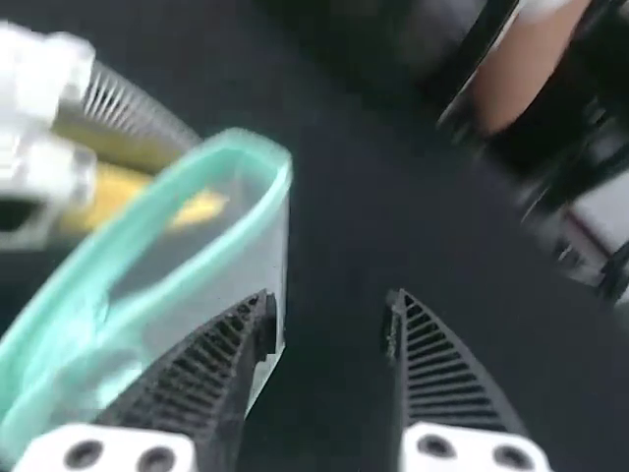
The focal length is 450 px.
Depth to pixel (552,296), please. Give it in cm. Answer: It's 47.7 centimeters away.
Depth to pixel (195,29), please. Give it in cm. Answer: It's 46.6 centimeters away.
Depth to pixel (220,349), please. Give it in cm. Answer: It's 10.8 centimeters away.
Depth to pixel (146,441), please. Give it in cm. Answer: It's 7.7 centimeters away.
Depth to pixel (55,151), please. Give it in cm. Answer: It's 14.4 centimeters away.
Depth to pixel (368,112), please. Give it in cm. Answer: It's 50.2 centimeters away.
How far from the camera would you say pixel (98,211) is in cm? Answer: Roughly 15.9 centimeters.
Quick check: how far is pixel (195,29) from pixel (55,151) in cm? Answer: Close to 37.2 centimeters.
